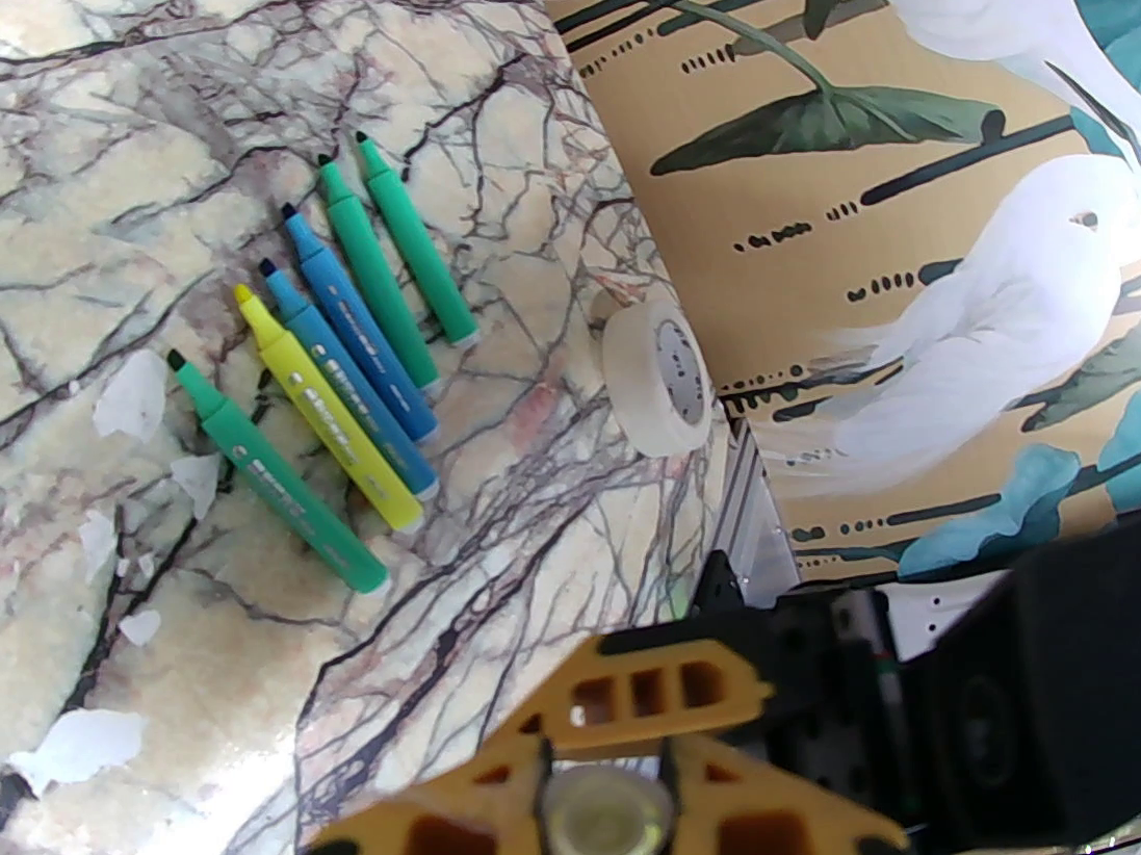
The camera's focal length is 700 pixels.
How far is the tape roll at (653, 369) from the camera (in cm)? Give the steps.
Real size ≈ 11.3 cm
Opposite edges: (632, 305), (681, 452)
Apparent size = √((681 - 632)² + (452 - 305)²) = 155 px
Distance from the camera = focal length · real size / apparent size = 700 · 11.3 / 155 = 51.0 cm
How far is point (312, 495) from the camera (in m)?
0.24
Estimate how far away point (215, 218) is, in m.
0.23
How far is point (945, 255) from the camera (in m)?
0.62
